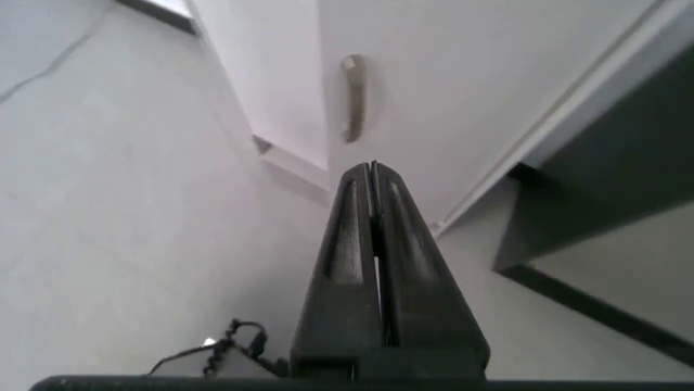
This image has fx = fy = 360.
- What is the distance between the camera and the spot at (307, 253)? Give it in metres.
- 0.911 metres.
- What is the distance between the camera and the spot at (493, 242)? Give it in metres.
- 0.982 metres.
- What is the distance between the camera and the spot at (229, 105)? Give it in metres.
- 1.061 metres.
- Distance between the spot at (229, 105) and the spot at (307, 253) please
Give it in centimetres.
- 50.9 centimetres.
